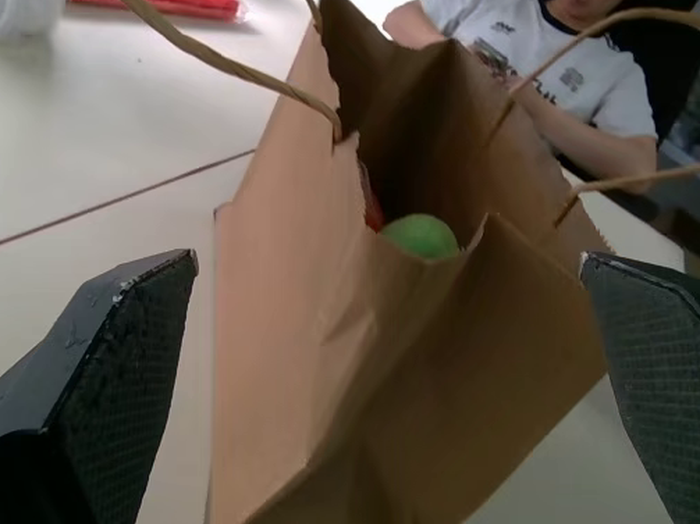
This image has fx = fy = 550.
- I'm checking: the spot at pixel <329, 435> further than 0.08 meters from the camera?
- yes
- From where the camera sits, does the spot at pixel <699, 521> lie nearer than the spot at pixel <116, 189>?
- yes
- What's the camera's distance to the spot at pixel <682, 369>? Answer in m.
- 0.075 meters
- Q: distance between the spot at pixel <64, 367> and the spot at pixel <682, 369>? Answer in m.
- 0.078 meters
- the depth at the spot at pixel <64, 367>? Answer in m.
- 0.062 meters
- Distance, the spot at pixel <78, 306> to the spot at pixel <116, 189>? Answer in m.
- 0.281 meters
